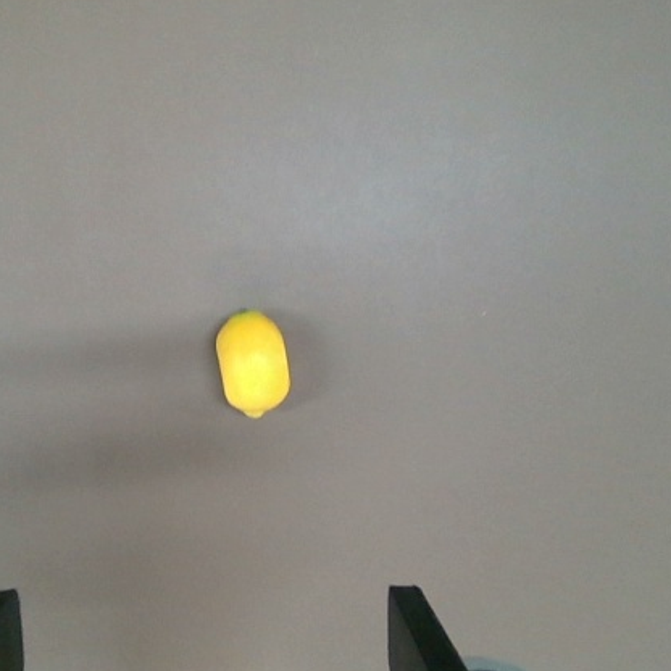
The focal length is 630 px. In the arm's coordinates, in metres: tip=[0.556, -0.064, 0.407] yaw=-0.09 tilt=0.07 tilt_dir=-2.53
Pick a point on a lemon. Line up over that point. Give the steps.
Lemon: at (250, 344)
Spot straight below the gripper: (251, 378)
Gap right in the picture ≈ 0.000 m
Gap up in the picture ≈ 0.027 m
Picture right, in the arm's axes = (cos(yaw), sin(yaw)) = (cos(-0.09), sin(-0.09)) = (0.996, -0.090)
Picture up, in the arm's axes = (-sin(yaw), cos(yaw)) = (0.090, 0.996)
Move = gap right × picture right + gap up × picture up = 0.000 × (0.996, -0.090) + 0.027 × (0.090, 0.996) = (0.002, 0.027) m
Target = tip + move = (0.556, -0.064) + (0.002, 0.027) = (0.558, -0.037) m
Length of the move = √(0.002² + 0.027²) = 0.027 m
Lined up already (within 0.02 m)? 0.027 ≥ 0.02, so no
